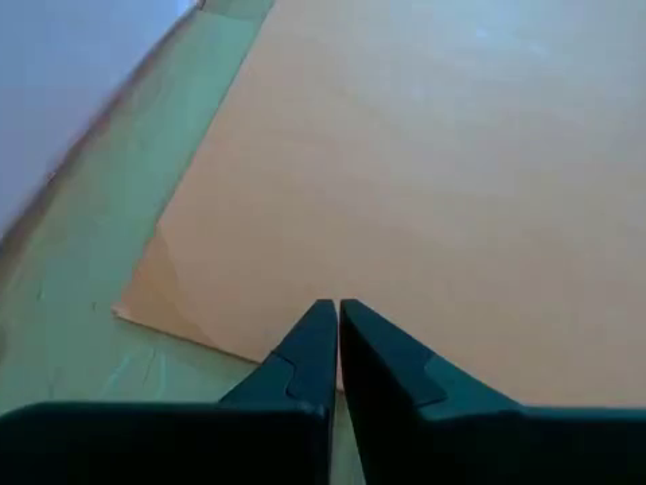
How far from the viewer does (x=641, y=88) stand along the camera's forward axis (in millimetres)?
197

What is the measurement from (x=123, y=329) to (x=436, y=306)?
9.1 cm

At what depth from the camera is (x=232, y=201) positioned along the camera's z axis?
0.452 ft

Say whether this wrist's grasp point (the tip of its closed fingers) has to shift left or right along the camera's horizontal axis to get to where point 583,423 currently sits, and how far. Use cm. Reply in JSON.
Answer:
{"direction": "right", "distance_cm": 2.0}

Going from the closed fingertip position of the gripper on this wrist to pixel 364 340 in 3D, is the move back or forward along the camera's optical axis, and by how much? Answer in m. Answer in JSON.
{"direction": "back", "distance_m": 0.028}

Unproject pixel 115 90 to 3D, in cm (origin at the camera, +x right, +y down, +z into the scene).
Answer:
(-7.4, -5.4, 15.0)

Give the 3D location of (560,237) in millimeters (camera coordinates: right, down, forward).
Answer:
(80, -2, 154)

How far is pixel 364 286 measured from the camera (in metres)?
0.133

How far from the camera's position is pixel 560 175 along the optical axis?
0.546ft

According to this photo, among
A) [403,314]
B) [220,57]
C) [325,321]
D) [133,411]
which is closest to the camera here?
[133,411]

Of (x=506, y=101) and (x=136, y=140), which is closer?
(x=136, y=140)

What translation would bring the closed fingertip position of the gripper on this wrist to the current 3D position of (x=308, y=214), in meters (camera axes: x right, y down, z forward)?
(-0.006, -0.029, 0.031)

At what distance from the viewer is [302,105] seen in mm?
161

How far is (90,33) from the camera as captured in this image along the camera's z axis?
160 mm

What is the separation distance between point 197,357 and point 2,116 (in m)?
0.106

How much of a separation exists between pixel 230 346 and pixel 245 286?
0.060ft

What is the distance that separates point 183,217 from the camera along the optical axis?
0.433 feet

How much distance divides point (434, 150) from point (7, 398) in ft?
0.498

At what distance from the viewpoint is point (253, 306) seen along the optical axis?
0.406 feet

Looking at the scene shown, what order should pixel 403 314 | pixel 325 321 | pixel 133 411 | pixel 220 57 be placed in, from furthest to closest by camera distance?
pixel 220 57 > pixel 403 314 > pixel 325 321 > pixel 133 411

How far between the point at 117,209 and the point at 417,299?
3.77 inches

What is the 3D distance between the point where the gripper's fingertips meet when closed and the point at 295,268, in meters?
0.026

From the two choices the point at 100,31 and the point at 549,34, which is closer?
the point at 100,31

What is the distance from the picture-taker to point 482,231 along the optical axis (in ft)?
0.491

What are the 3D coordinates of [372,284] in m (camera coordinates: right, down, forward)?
(0.014, 0.013, 0.133)

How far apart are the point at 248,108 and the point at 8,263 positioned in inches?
3.62

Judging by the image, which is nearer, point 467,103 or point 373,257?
point 373,257
